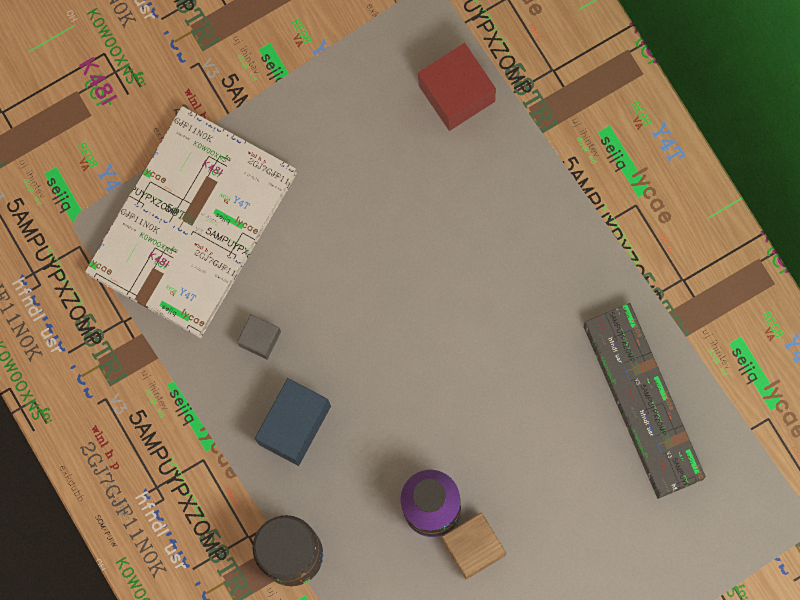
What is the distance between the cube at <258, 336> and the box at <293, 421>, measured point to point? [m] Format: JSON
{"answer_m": 0.10}

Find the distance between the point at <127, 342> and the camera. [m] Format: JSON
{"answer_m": 2.66}

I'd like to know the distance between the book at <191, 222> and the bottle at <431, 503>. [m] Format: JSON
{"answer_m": 0.39}

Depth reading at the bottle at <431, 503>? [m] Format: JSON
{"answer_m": 2.49}

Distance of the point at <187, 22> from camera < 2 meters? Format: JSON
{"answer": false}

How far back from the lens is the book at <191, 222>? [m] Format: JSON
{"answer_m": 2.66}

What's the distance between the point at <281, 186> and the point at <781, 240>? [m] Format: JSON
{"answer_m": 0.85}

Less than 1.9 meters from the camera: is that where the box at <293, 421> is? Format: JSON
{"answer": false}

